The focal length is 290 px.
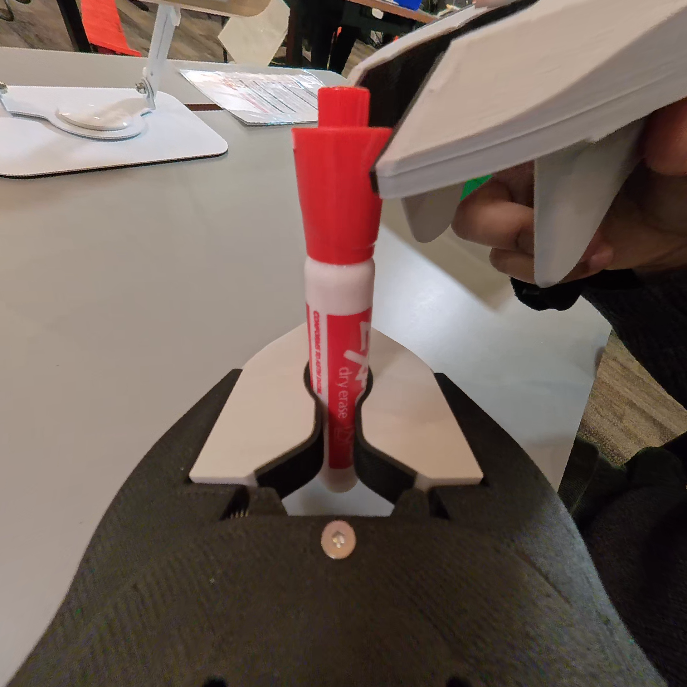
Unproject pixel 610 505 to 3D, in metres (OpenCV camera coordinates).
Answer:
(0.219, 0.132, 0.236)

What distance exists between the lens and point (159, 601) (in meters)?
0.043

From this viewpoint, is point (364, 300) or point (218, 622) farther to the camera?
point (364, 300)

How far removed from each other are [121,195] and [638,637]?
48.1cm

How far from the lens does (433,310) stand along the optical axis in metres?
0.285

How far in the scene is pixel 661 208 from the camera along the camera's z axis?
0.106m

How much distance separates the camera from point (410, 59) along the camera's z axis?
0.064 m

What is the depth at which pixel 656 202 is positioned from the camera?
10.5cm

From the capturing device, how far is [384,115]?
0.218 feet

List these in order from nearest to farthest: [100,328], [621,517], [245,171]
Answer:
1. [100,328]
2. [621,517]
3. [245,171]

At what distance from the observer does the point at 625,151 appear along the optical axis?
6.6 cm

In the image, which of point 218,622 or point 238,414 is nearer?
point 218,622

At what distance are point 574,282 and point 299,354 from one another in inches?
5.38

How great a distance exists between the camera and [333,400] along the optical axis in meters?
0.087

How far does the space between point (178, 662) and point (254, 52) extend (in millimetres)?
2850

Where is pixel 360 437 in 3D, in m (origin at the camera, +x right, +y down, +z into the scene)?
(0.004, 0.024, 0.074)

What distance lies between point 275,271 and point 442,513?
23.7cm
